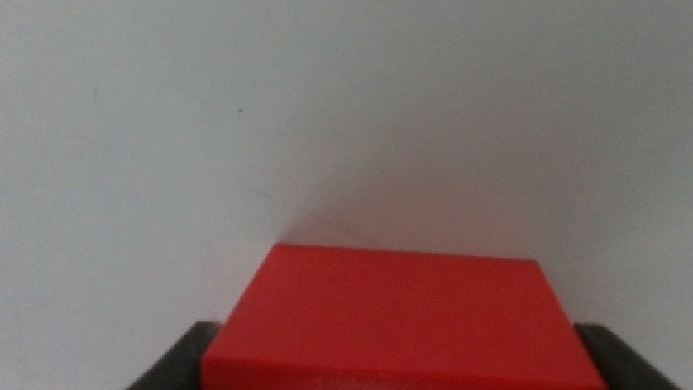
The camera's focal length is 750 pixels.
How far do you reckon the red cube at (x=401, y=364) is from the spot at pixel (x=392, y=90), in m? Around 0.056 m.
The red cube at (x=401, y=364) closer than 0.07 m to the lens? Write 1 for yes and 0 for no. 0
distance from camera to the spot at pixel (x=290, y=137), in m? Around 0.139 m.
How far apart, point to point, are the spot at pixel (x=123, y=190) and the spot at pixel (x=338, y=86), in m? Around 0.046 m.
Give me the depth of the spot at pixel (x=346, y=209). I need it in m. Around 0.142 m.
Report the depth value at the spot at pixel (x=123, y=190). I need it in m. Around 0.144 m.
